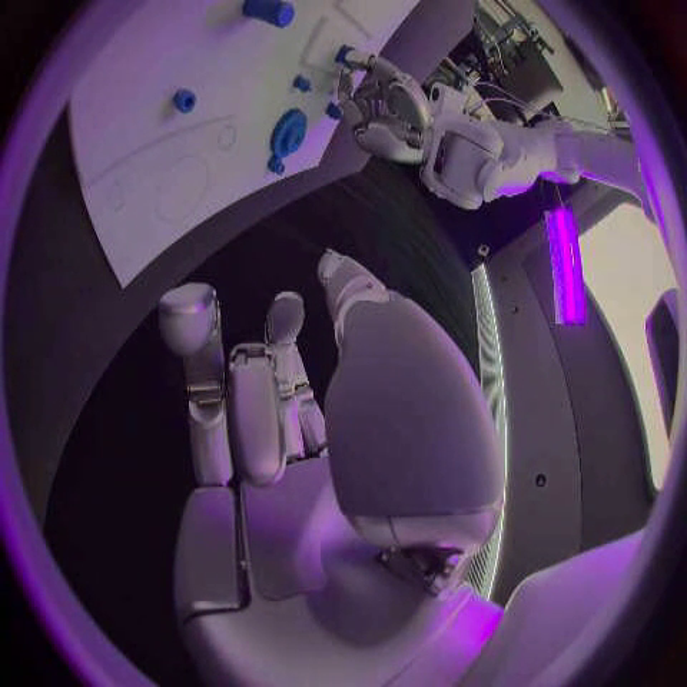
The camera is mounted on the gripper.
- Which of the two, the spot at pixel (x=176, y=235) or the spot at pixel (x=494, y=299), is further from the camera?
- The spot at pixel (x=494, y=299)
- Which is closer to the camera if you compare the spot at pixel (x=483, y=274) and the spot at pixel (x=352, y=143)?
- The spot at pixel (x=352, y=143)
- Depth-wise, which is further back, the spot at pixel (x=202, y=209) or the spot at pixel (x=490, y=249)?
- The spot at pixel (x=490, y=249)
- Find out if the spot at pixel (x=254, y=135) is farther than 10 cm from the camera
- Yes
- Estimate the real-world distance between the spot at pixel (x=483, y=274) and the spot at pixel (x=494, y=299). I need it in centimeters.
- 55.3 cm
